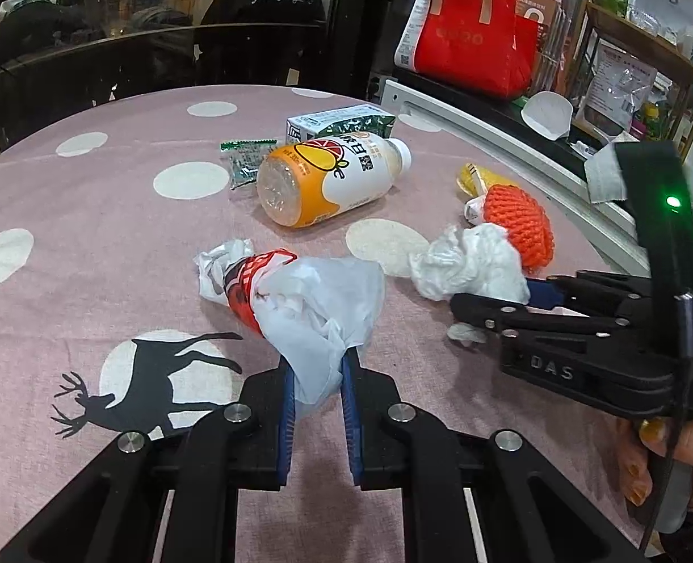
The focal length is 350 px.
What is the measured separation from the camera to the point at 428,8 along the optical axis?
0.57m

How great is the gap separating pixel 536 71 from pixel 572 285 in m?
0.78

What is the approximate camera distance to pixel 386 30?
1.02 m

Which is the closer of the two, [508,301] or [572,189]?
[508,301]

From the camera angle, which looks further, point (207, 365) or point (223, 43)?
point (223, 43)

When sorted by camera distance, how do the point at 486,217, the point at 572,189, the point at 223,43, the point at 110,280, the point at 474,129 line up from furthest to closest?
the point at 223,43, the point at 474,129, the point at 572,189, the point at 486,217, the point at 110,280

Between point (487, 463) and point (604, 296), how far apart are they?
156 mm

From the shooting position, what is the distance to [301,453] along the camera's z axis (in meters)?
0.15

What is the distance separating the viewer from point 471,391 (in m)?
0.19

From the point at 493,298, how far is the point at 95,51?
1.15 m

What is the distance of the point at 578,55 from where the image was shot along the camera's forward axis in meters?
0.63

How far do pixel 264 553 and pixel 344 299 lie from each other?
112mm

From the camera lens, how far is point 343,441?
15.4cm

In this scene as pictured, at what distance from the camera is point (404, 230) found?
285 millimetres

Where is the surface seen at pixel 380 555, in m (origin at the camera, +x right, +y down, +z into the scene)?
(0.017, 0.119, 0.117)

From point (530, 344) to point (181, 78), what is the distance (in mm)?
1269

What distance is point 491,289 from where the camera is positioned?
0.632ft

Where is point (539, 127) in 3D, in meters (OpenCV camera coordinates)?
(0.381, -0.289, 0.555)

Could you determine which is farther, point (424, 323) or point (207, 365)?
point (424, 323)

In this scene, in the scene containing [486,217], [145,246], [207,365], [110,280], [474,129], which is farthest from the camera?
[474,129]

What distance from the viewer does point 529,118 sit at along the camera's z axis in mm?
574

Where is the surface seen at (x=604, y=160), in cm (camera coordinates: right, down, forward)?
(45.9, -20.1, 46.3)

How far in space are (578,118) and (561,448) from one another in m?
0.79
